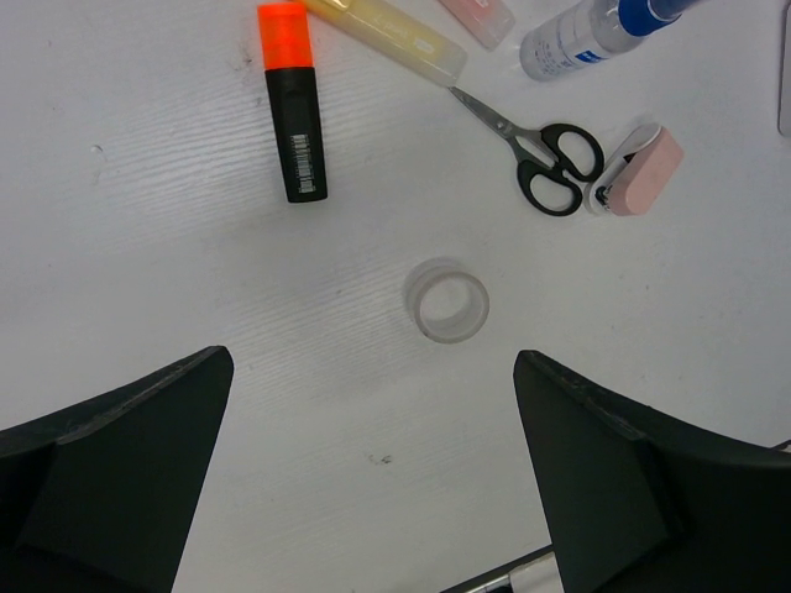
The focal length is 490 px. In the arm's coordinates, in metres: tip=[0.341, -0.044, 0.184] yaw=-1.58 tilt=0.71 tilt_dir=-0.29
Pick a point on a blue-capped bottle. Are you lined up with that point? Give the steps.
Blue-capped bottle: at (600, 30)
Going straight down, the gripper lands at: (322, 278)
Error right in the picture ~ 0.126 m
Error up in the picture ~ 0.128 m
Picture right, in the arm's axes = (cos(yaw), sin(yaw)) = (cos(-1.58), sin(-1.58)) = (-0.009, -1.000)
Picture up, in the arm's axes = (-sin(yaw), cos(yaw)) = (1.000, -0.009)
Move = error right * picture right + error up * picture up = 0.126 * (-0.009, -1.000) + 0.128 * (1.000, -0.009) = (0.127, -0.127) m
Goal = tip + move = (0.341, -0.044) + (0.127, -0.127) = (0.468, -0.171) m
Length of the move = sqrt(0.127**2 + (-0.127)**2) = 0.180 m
Lined up (within 0.02 m)? 0.180 >= 0.02, so no
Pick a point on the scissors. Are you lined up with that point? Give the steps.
Scissors: at (545, 138)
Going straight down, the gripper lands at: (322, 278)
Error right in the picture ~ 0.145 m
Error up in the picture ~ 0.088 m
Picture right, in the arm's axes = (cos(yaw), sin(yaw)) = (cos(-1.58), sin(-1.58)) = (-0.009, -1.000)
Picture up, in the arm's axes = (-sin(yaw), cos(yaw)) = (1.000, -0.009)
Move = error right * picture right + error up * picture up = 0.145 * (-0.009, -1.000) + 0.088 * (1.000, -0.009) = (0.087, -0.146) m
Goal = tip + move = (0.341, -0.044) + (0.087, -0.146) = (0.428, -0.190) m
Length of the move = sqrt(0.087**2 + (-0.146)**2) = 0.170 m
Lined up (within 0.02 m)? 0.170 >= 0.02, so no
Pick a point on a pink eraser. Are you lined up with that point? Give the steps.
Pink eraser: at (638, 185)
Going straight down, the gripper lands at: (322, 278)
Error right in the picture ~ 0.191 m
Error up in the picture ~ 0.058 m
Picture right, in the arm's axes = (cos(yaw), sin(yaw)) = (cos(-1.58), sin(-1.58)) = (-0.009, -1.000)
Picture up, in the arm's axes = (-sin(yaw), cos(yaw)) = (1.000, -0.009)
Move = error right * picture right + error up * picture up = 0.191 * (-0.009, -1.000) + 0.058 * (1.000, -0.009) = (0.056, -0.192) m
Goal = tip + move = (0.341, -0.044) + (0.056, -0.192) = (0.397, -0.236) m
Length of the move = sqrt(0.056**2 + (-0.192)**2) = 0.200 m
Lined up (within 0.02 m)? 0.200 >= 0.02, so no
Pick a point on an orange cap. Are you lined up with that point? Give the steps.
Orange cap: at (281, 21)
Going straight down, the gripper lands at: (322, 278)
Error right in the picture ~ -0.020 m
Error up in the picture ~ 0.142 m
Picture right, in the arm's axes = (cos(yaw), sin(yaw)) = (cos(-1.58), sin(-1.58)) = (-0.009, -1.000)
Picture up, in the arm's axes = (-sin(yaw), cos(yaw)) = (1.000, -0.009)
Move = error right * picture right + error up * picture up = -0.020 * (-0.009, -1.000) + 0.142 * (1.000, -0.009) = (0.142, 0.019) m
Goal = tip + move = (0.341, -0.044) + (0.142, 0.019) = (0.483, -0.025) m
Length of the move = sqrt(0.142**2 + 0.019**2) = 0.143 m
Lined up (within 0.02 m)? 0.143 >= 0.02, so no
